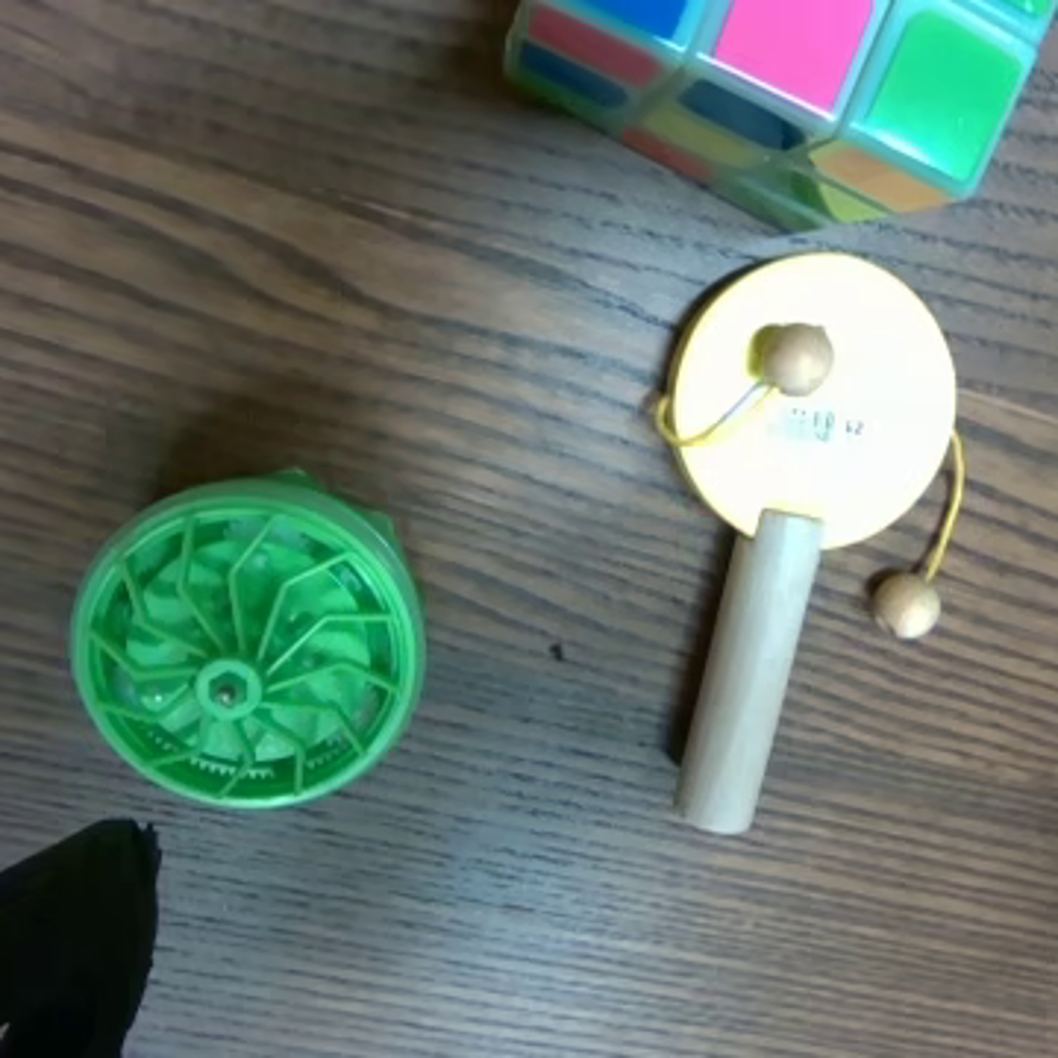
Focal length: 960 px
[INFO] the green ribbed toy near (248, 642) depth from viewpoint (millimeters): 141
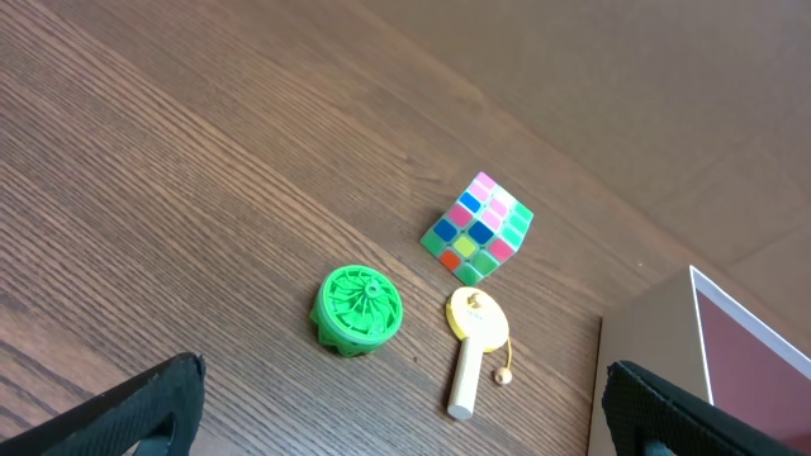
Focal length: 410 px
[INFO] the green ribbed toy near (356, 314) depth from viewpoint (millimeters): 234
